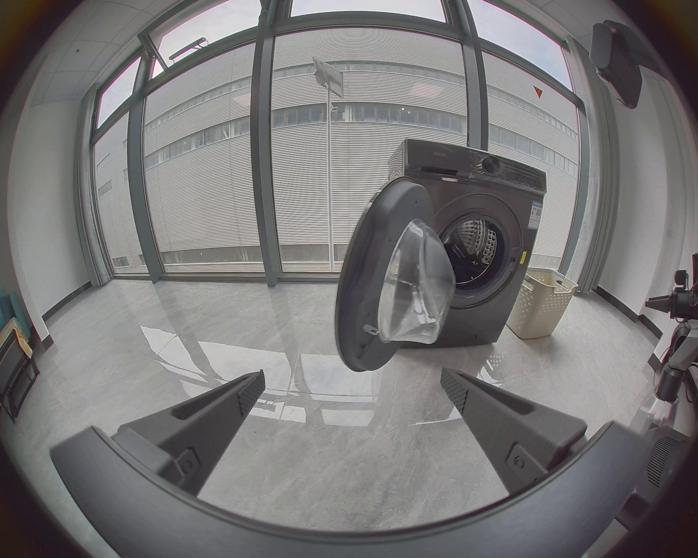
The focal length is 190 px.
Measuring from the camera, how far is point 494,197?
51.1 cm

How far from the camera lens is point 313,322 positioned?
1018 millimetres

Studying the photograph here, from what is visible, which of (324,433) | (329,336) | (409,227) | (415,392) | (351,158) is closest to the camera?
(409,227)

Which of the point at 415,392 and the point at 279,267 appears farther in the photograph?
the point at 279,267

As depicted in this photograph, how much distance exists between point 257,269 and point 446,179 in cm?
148.5

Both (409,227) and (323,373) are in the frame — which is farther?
(323,373)

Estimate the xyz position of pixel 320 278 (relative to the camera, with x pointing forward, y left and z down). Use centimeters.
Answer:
(143.6, 21.3, 0.0)

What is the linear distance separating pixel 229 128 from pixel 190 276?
1.345 meters

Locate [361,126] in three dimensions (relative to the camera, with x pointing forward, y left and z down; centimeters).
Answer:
(102.8, -8.6, -99.9)

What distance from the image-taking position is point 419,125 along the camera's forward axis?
39.28 inches

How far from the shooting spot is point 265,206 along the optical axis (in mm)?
1171

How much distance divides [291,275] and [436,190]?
4.000ft

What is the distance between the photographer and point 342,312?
266 millimetres

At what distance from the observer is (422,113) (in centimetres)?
95.6

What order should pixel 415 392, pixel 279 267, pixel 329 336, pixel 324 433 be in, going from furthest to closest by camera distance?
pixel 279 267 → pixel 329 336 → pixel 415 392 → pixel 324 433

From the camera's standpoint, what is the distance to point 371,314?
0.999 feet

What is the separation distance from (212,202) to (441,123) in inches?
70.73

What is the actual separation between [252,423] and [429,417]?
0.601 m

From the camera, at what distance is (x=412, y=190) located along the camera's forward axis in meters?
0.314

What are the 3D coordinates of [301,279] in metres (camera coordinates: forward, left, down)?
(1.448, 0.362, 0.011)

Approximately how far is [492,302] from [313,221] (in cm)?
120.2

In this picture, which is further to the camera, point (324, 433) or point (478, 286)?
point (478, 286)

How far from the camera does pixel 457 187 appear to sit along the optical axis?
1.675 feet
